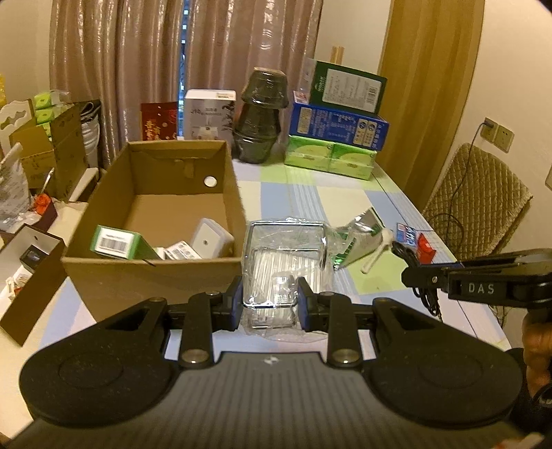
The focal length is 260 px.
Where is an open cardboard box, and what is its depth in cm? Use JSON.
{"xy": [113, 276], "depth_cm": 22.6}
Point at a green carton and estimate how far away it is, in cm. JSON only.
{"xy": [117, 241], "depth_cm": 23.0}
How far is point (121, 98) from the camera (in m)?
1.339
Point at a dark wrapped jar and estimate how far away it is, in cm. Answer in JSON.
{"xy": [259, 117], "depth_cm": 64.5}
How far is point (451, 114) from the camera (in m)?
0.879
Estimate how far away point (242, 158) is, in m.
0.720
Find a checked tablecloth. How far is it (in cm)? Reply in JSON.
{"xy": [311, 200], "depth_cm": 61.5}
